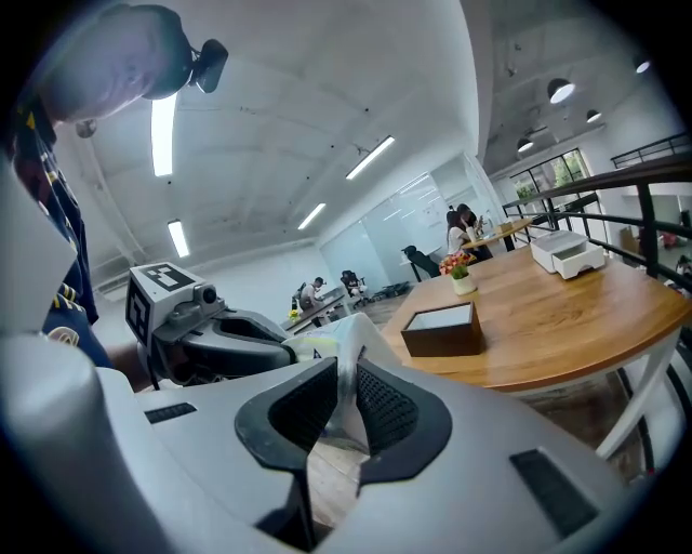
Guess how far pixel [466, 326] is from the lens.
Options: 0.32 meters | 0.20 meters
0.32 meters
How far from the camera would you say pixel [355, 183] is?
Options: 4.12 meters | 2.62 meters
4.12 meters
farther from camera: pixel [479, 154] than pixel [412, 176]?
Options: No | Yes
No
Not the pixel distance, the real one: how far is pixel [328, 238] from pixel [355, 183]?
Options: 1.98 meters | 4.11 meters
1.98 meters
Check: pixel [372, 163] nearer than 6 meters to camera?
Options: Yes | No
Yes
How much distance lies between pixel [369, 238] and pixel [466, 326], point to point?
Options: 4.28 meters | 8.13 meters
4.28 meters
Could you figure out which of pixel [328, 238] and pixel [369, 238] is farther away?
Options: pixel [369, 238] | pixel [328, 238]
pixel [328, 238]
Measure how far pixel [479, 154] and pixel [372, 163] are from each other.
Options: 1.30 meters | 2.42 meters
2.42 meters
